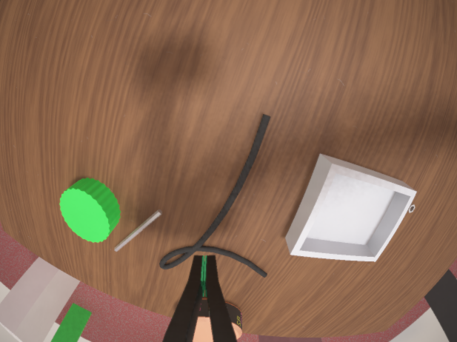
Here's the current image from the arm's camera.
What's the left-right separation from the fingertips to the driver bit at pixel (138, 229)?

Left by 0.066 m

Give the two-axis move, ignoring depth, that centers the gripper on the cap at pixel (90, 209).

Left by 0.102 m, up by 0.027 m

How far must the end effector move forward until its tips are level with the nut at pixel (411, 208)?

Approximately 0.025 m

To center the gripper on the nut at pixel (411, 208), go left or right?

Right

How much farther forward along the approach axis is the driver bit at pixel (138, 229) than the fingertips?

Approximately 0.044 m

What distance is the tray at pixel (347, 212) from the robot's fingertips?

Approximately 0.135 m

